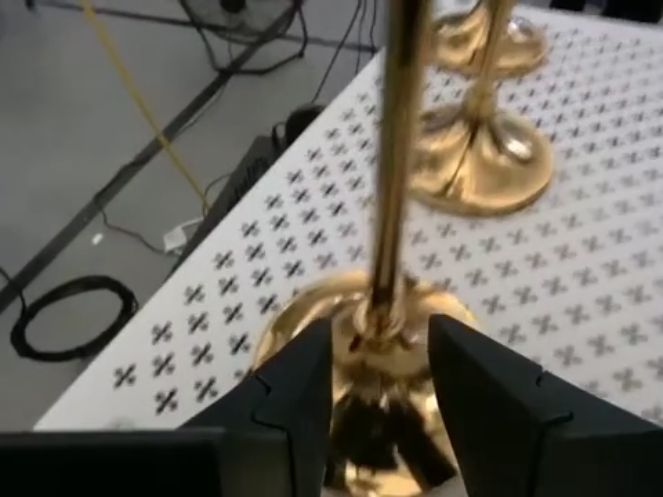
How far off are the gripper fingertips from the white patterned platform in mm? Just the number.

84

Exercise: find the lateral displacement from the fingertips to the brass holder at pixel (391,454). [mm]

3 right

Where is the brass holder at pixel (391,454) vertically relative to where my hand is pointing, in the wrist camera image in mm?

24 down

